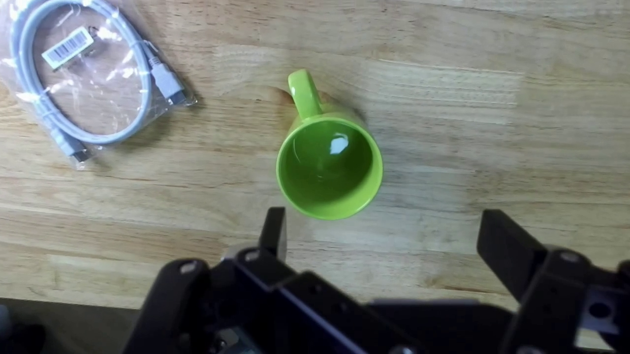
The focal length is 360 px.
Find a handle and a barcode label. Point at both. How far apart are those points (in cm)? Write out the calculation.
Handle: pixel (305, 95), depth ~ 28.4 cm
Barcode label: pixel (69, 48), depth ~ 33.8 cm
Difference in the image plane ~ 22.9 cm
Depth difference = 33.8 - 28.4 = 5.4 cm
Distance = sqrt(difference in the image plane**2 + depth difference**2) = sqrt(22.9**2 + 5.4**2) = 23.5 cm
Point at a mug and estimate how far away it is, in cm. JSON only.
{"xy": [329, 163], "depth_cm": 37.8}
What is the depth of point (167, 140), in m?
0.379
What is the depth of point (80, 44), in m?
0.337
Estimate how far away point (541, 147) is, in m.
0.374
